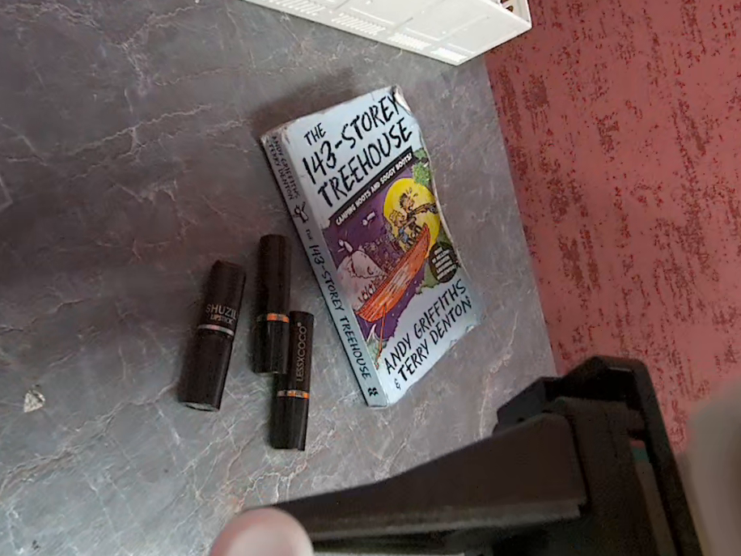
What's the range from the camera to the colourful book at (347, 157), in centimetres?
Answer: approx. 38.6 centimetres
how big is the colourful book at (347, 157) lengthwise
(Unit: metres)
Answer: approx. 0.194 metres
